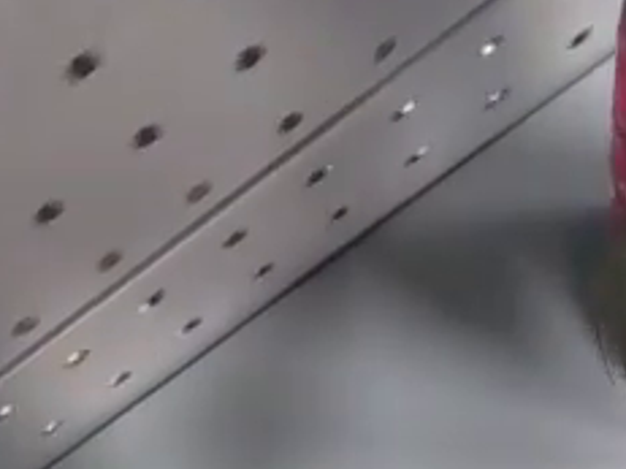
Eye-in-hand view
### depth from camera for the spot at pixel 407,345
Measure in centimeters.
Approx. 23.5 centimeters.

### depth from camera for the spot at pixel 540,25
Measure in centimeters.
Approx. 22.4 centimeters.

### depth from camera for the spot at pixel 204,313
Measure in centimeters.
Approx. 23.1 centimeters.

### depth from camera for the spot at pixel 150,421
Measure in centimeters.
Approx. 24.3 centimeters.

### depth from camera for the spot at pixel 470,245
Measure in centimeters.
Approx. 24.2 centimeters.

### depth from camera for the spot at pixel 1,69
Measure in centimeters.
Approx. 14.3 centimeters.

